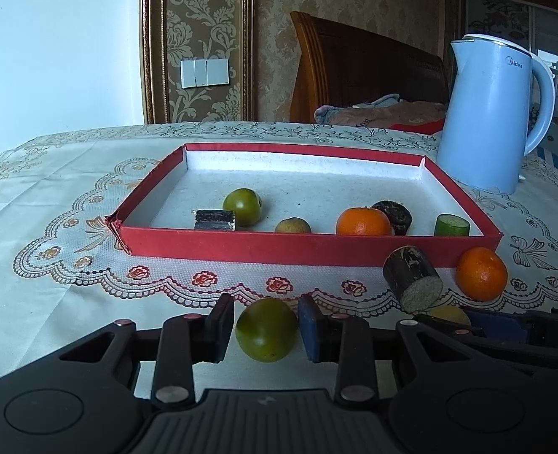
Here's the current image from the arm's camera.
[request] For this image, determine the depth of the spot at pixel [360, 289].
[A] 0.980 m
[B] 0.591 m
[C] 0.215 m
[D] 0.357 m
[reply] [C]
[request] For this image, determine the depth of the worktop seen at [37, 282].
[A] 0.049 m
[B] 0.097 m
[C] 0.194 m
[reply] [C]
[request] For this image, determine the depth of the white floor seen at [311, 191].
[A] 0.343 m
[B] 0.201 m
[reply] [A]
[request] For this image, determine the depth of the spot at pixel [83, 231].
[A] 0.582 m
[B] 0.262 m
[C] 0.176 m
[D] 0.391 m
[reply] [B]
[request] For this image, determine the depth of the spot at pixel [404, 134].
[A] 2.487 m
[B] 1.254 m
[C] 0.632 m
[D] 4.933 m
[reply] [C]
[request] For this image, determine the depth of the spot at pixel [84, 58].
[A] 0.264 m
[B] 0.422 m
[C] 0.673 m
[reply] [C]
